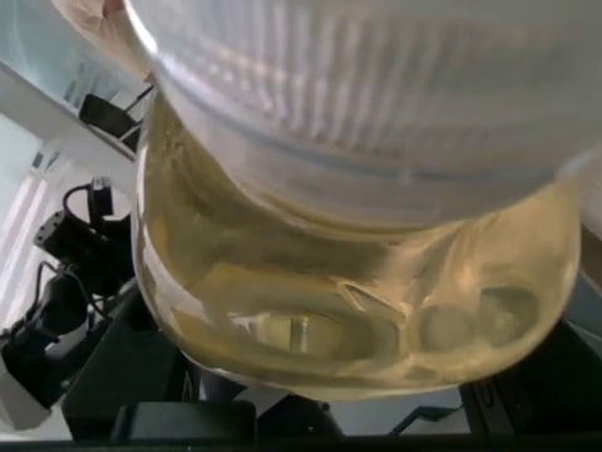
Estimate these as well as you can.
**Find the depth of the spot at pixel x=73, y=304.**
About 19.7 inches.

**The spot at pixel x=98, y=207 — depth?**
About 19.0 inches.

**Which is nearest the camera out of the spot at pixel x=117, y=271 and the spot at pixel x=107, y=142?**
The spot at pixel x=117, y=271.

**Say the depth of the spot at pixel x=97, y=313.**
About 20.3 inches.

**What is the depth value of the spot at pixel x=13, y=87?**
About 60.1 inches.

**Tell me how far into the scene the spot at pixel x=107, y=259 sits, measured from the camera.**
About 19.7 inches.

